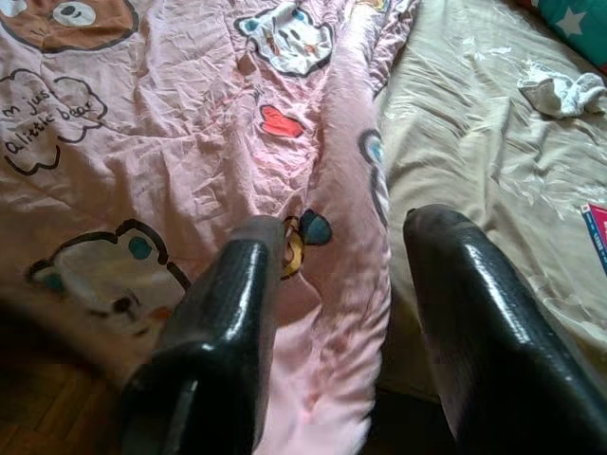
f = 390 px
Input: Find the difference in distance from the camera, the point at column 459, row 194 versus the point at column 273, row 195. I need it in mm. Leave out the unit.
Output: 184
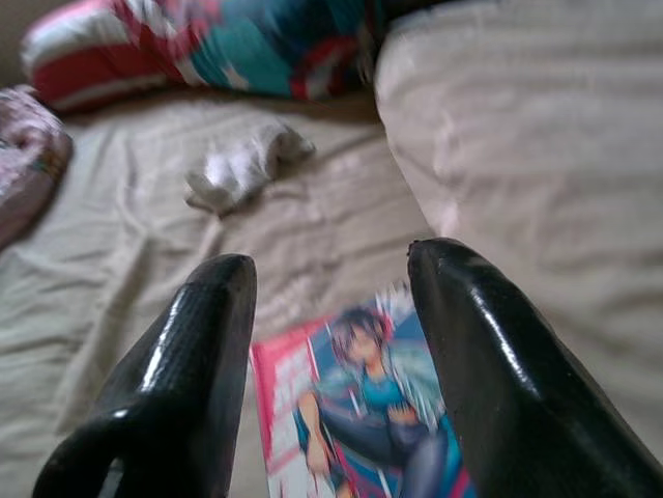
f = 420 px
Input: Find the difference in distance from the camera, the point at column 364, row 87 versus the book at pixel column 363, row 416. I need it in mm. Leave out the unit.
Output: 363
